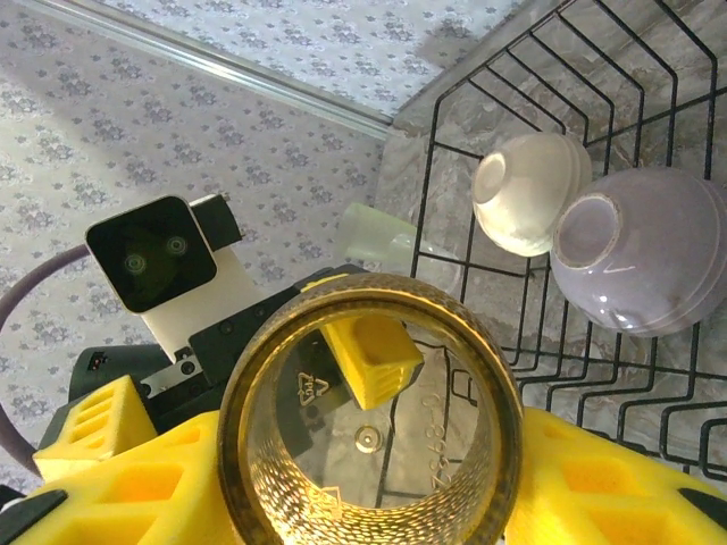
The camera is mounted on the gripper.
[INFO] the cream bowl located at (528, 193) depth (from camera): 363 mm
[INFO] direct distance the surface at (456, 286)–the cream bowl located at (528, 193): 211 mm
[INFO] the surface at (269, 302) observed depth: 199 mm
